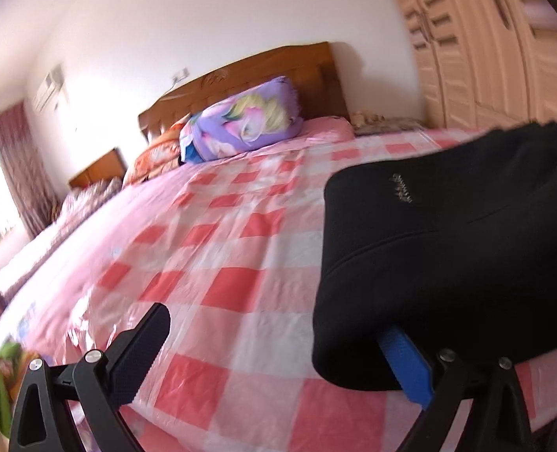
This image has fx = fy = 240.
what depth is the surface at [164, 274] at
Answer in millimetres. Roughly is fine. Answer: About 290 millimeters
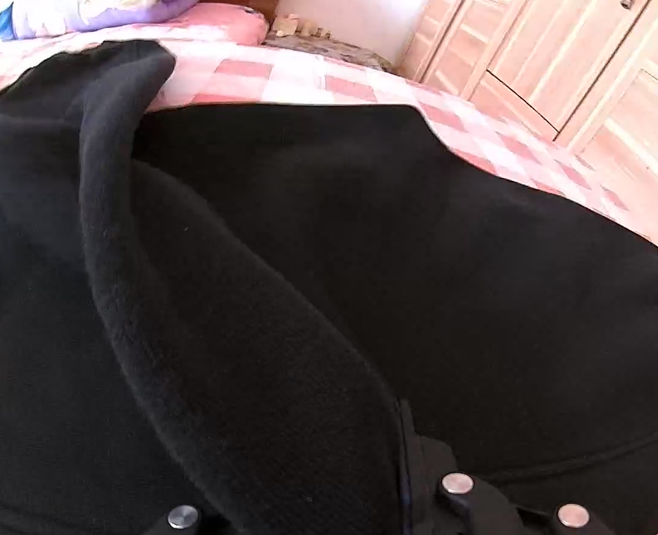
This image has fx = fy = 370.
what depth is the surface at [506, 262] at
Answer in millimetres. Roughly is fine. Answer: About 206 millimeters
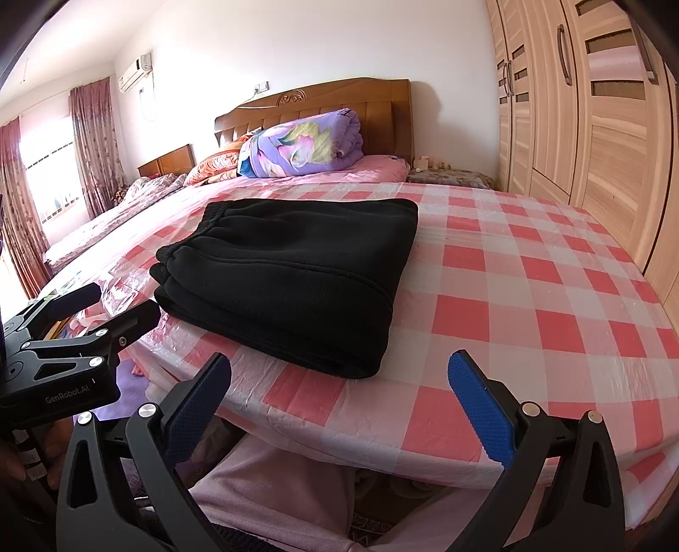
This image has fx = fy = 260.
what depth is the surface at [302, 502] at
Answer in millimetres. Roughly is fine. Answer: About 202 millimeters
